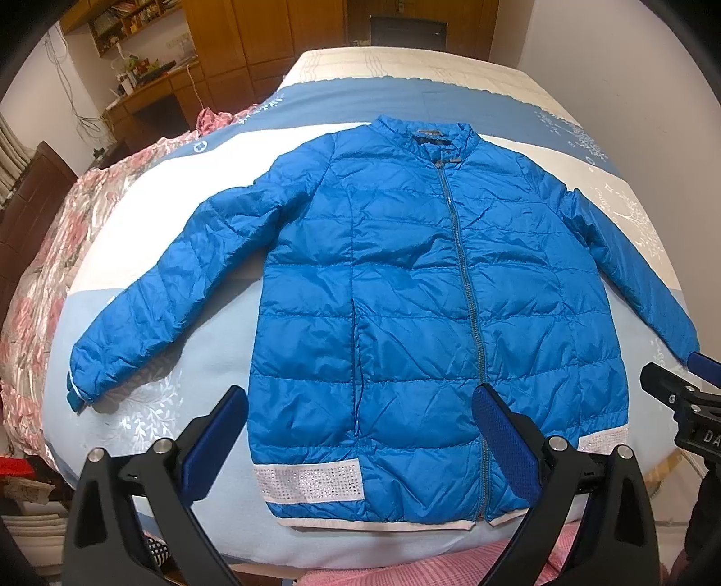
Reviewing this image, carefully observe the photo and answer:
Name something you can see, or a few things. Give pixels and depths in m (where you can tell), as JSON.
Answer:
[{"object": "blue quilted jacket", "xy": [405, 307], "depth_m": 0.278}, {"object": "bed", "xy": [189, 360], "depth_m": 0.278}, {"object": "pink floral quilt", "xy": [49, 270]}]

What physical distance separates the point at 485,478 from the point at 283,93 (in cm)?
84.5

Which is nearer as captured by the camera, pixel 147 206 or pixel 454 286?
pixel 454 286

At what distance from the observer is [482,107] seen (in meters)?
0.51

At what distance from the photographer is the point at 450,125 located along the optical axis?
43.3 cm

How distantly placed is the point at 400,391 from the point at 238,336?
18.5cm

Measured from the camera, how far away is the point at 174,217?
1.224 feet

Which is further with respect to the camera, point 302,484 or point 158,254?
point 158,254

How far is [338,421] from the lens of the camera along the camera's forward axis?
238 mm

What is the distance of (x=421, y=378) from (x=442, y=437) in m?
0.06

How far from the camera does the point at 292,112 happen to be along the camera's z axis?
0.49 metres

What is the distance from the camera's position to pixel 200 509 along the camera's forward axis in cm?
20.2

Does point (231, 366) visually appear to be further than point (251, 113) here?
No

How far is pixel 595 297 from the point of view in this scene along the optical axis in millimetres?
273

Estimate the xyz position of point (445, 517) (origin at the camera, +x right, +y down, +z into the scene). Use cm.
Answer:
(7.5, 19.4, 18.9)

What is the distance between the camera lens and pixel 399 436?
0.23 metres

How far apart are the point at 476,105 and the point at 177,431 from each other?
85.4 cm

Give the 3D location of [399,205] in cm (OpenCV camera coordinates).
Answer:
(4.7, -12.5, 33.4)
